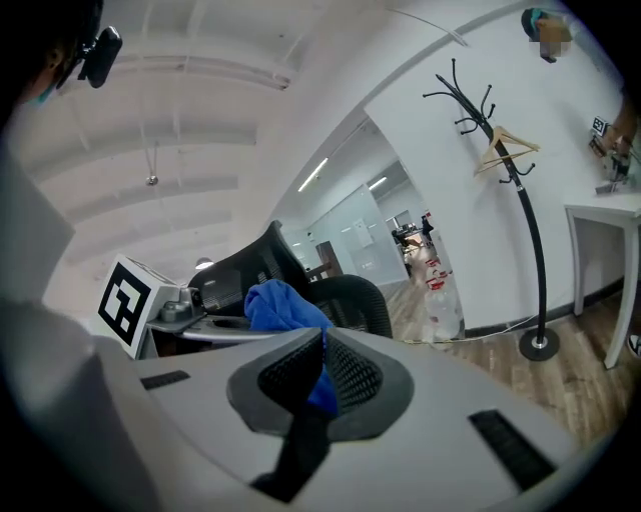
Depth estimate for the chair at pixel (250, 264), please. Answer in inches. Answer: 12.2
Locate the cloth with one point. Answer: (275, 305)
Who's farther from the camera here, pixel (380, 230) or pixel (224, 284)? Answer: pixel (380, 230)
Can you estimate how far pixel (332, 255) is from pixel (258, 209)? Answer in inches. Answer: 71.4
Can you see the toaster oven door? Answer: No
